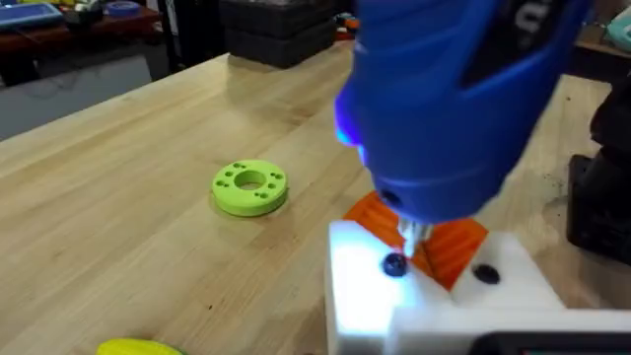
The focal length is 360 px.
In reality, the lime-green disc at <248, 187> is 0.088 m wide.
